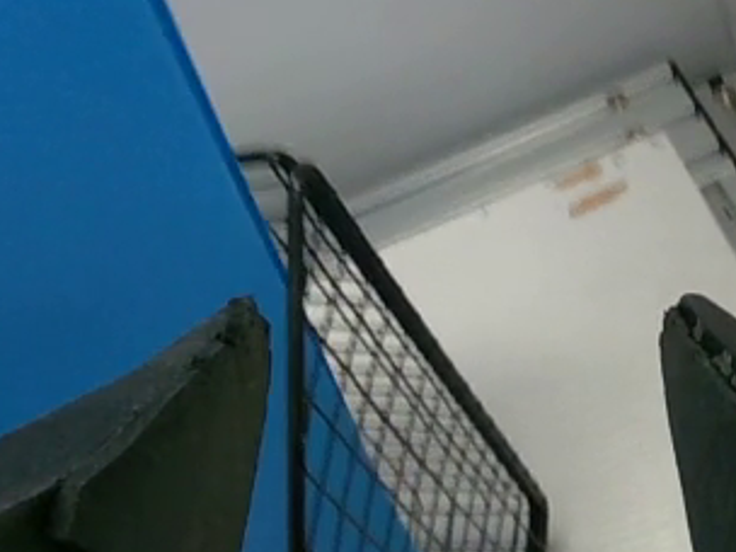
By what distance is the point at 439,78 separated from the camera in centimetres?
51.1

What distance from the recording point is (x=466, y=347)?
437 mm

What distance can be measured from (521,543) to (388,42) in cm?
26.0

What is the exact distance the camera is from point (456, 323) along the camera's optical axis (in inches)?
17.57

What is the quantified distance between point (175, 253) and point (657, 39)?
0.406 metres

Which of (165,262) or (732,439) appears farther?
(165,262)

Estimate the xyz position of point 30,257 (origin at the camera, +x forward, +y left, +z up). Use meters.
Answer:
(0.190, 0.064, 0.004)

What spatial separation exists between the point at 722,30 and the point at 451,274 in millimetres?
211

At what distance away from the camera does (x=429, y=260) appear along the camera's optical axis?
473 millimetres

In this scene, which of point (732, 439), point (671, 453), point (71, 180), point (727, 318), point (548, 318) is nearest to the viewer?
point (732, 439)

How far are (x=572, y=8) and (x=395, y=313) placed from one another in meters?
0.310

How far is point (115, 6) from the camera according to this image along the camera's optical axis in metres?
0.146

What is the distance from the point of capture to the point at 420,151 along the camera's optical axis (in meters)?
0.545

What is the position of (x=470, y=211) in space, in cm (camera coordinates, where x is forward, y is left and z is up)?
(48.1, -5.3, 3.3)

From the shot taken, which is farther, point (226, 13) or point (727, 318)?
point (226, 13)

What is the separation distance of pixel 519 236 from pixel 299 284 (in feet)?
0.975

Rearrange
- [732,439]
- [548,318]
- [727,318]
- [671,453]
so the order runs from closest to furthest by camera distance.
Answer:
[732,439], [727,318], [671,453], [548,318]

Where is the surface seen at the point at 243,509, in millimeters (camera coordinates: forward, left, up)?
(137, 17, -32)

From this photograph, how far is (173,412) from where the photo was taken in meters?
0.105

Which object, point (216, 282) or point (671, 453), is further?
point (671, 453)

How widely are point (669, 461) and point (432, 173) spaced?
0.696 feet

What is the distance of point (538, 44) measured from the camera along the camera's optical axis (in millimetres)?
504

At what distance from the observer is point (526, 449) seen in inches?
15.63
